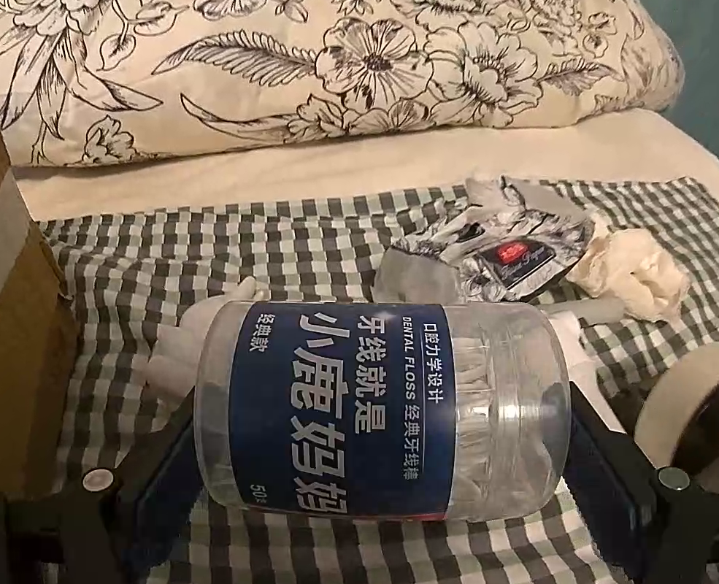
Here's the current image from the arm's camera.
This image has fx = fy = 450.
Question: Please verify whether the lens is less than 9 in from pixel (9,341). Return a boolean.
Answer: True

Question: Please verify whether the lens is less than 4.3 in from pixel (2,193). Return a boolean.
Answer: False

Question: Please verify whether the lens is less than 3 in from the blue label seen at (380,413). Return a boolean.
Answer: False

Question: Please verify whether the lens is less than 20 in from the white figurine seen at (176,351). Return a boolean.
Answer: True

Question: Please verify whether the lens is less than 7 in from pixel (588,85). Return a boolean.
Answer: False

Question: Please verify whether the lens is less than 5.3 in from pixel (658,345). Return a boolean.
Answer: False

